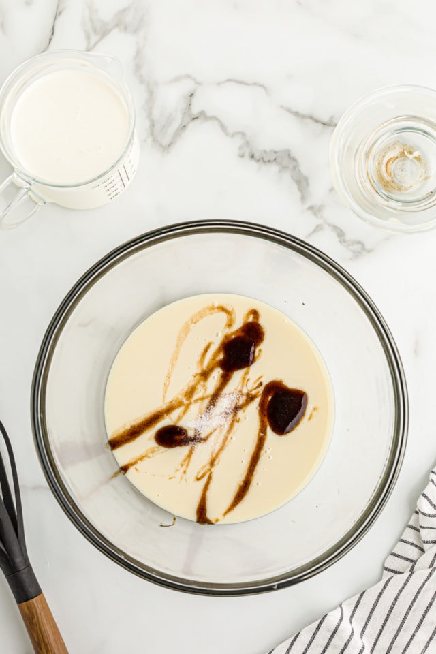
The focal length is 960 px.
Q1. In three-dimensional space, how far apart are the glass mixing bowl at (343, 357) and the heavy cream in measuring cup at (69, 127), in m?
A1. About 0.239m

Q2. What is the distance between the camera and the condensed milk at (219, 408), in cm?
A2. About 64.6cm

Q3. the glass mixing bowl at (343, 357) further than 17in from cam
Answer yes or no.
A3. Yes

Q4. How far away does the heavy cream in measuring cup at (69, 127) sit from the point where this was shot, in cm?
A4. About 60.9cm

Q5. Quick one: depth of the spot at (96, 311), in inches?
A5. About 25.8in

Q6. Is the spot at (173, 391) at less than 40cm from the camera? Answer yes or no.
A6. No

